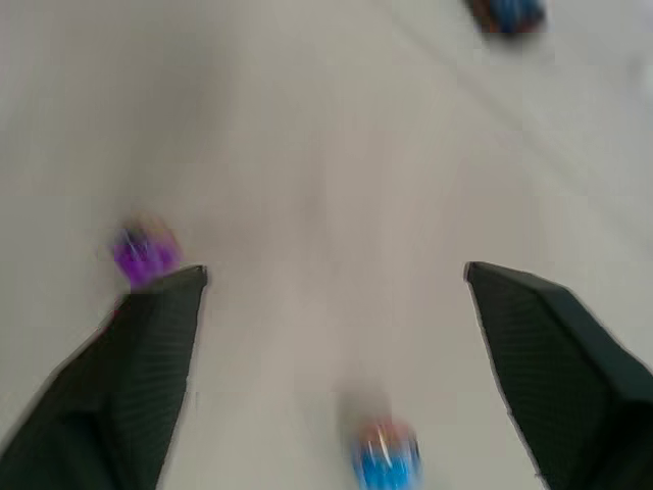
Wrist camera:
What's the depth of the spot at column 187, row 331 in this frame (inches)?
3.5 inches.
depth of the spot at column 343, row 419
(Unit: inches)
6.2 inches.
Which one's further back, the spot at column 182, row 376 or the spot at column 600, row 348?
The spot at column 182, row 376.
what depth is the spot at column 540, row 443 at
(Unit: inches)
2.8 inches.
Could you estimate how far the spot at column 530, row 289 is from the camera (inches)?
2.9 inches.
Quick one: depth of the spot at column 523, row 291 (inches)?
3.0 inches.
So how far is the spot at column 523, row 291 from the spot at column 187, row 331 (inches)?
2.7 inches.
